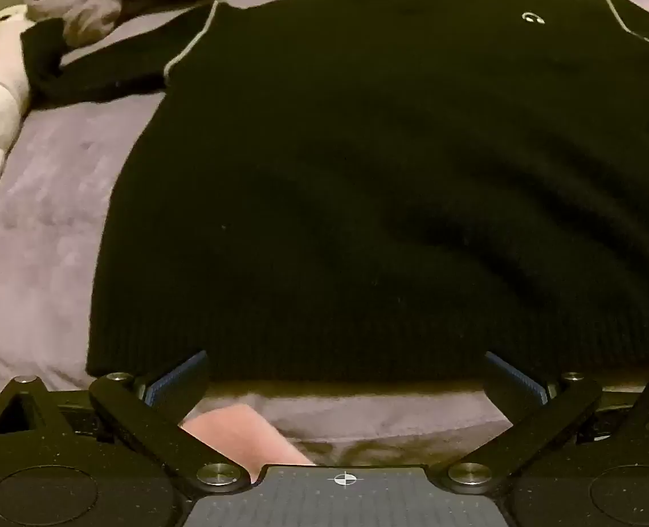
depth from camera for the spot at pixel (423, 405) about 10.1 inches
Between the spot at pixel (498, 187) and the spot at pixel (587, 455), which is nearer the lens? the spot at pixel (587, 455)
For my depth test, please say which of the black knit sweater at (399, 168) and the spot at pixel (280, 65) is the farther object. the spot at pixel (280, 65)
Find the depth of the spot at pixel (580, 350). about 9.2 inches
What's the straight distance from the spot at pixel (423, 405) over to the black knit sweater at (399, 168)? about 7.0 inches
